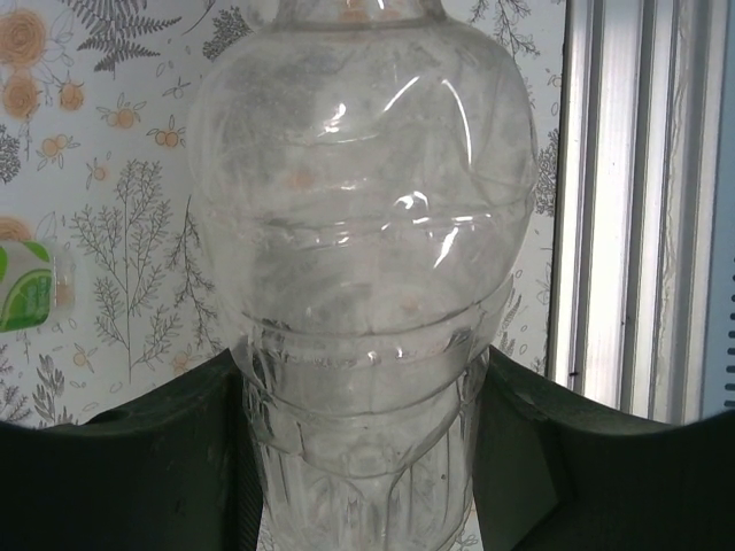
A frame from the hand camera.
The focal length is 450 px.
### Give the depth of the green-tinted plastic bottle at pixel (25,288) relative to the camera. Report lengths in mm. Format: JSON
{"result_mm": 272}

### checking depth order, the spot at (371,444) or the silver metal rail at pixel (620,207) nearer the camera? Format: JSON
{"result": "spot at (371,444)"}

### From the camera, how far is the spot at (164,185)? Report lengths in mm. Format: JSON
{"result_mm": 307}

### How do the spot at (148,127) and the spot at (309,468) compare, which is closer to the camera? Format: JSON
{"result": "spot at (309,468)"}

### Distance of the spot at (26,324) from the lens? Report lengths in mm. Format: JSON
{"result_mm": 281}

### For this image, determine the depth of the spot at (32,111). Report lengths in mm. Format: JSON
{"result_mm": 316}

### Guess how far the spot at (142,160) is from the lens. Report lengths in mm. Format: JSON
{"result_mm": 309}

